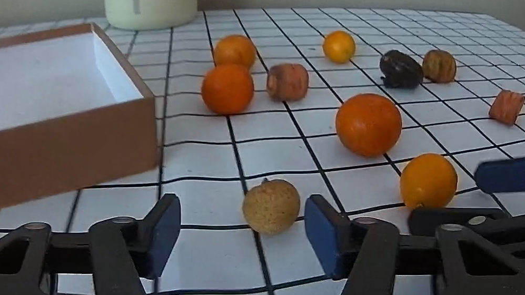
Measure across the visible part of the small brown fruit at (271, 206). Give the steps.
Actual size ≈ 2.5 cm
Edges: (270, 234), (272, 180)
Size in the image = sqrt((272 - 270)^2 + (234 - 180)^2) = 54 px
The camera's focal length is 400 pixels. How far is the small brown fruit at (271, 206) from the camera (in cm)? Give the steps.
Distance = focal length * actual size / size in the image = 400 * 2.5 / 54 = 18.5 cm
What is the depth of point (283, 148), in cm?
25.4
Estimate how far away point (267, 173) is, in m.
0.229
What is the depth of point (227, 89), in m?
0.283
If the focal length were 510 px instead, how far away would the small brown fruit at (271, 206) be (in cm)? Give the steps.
Distance = focal length * actual size / size in the image = 510 * 2.5 / 54 = 23.6 cm
